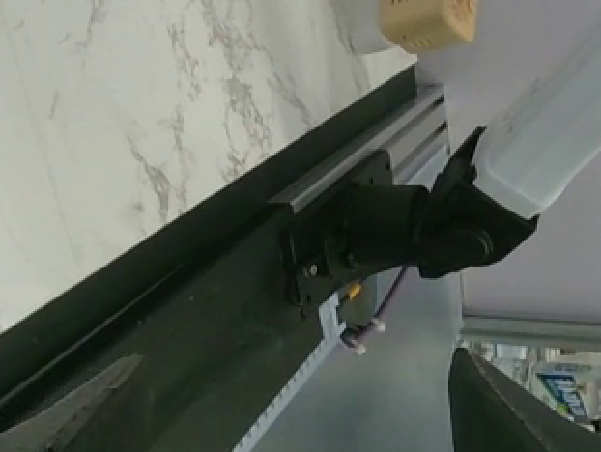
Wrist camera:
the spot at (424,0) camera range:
57 centimeters
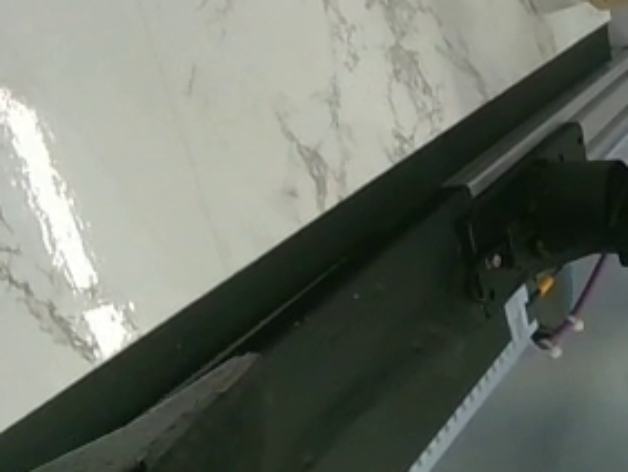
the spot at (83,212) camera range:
31 centimeters
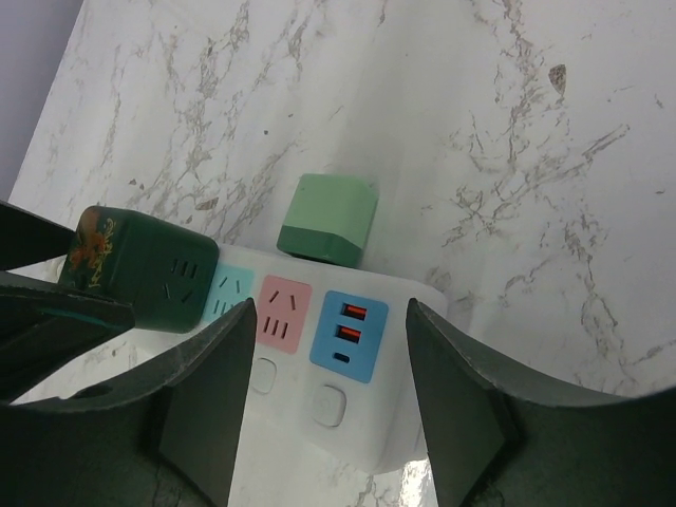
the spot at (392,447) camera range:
16 centimeters
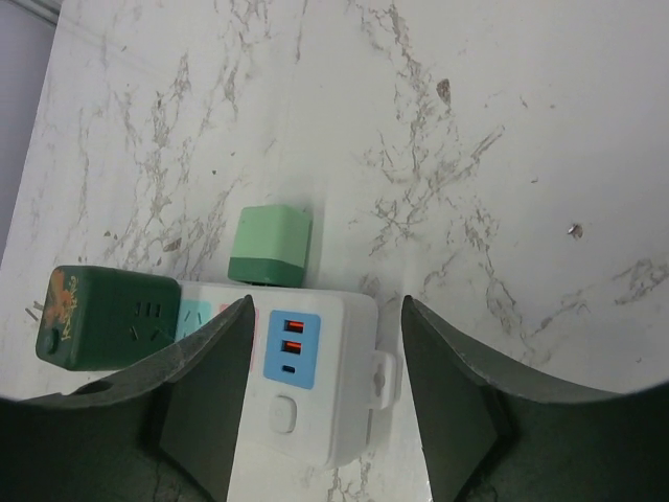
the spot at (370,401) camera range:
20 centimeters
